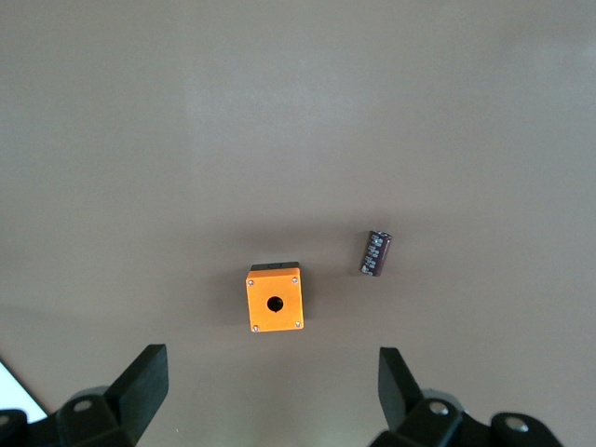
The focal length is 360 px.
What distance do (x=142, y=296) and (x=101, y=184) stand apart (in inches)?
6.88

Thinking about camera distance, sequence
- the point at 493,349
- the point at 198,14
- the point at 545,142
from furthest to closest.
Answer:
the point at 493,349 → the point at 545,142 → the point at 198,14

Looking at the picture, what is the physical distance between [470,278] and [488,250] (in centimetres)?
4.9

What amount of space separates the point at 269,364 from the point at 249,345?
46 mm

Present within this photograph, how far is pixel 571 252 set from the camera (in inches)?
21.21

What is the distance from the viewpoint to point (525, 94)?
19.42 inches

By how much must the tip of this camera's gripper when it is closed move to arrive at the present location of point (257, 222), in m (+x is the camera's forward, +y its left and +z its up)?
(0.361, 0.051, 0.064)

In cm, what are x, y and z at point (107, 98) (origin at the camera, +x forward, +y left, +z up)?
(48.9, 26.4, 17.3)

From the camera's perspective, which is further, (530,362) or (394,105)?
(530,362)

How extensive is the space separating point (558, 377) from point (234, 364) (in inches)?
20.64

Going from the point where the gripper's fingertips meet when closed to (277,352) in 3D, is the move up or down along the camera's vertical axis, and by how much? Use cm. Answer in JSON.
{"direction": "down", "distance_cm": 14.1}

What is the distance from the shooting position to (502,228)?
530mm

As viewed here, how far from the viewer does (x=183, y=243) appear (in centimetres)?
53.0

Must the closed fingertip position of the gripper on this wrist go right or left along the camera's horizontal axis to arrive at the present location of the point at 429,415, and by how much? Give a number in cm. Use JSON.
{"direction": "right", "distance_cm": 4.7}

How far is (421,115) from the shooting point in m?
0.497

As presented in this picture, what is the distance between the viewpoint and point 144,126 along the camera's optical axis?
497 mm

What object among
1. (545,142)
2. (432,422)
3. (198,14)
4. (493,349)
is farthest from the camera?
(493,349)

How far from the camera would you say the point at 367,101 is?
49.3cm

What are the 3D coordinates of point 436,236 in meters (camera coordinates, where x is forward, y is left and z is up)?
(0.531, -0.201, -0.016)

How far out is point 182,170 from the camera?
509 mm

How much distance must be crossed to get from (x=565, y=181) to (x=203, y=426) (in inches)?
26.72

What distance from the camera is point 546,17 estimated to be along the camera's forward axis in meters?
0.475

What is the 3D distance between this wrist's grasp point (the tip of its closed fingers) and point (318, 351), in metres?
0.427

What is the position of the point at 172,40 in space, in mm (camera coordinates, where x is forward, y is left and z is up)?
(476, 170, 246)

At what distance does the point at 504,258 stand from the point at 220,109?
469mm

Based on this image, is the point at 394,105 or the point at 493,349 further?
the point at 493,349
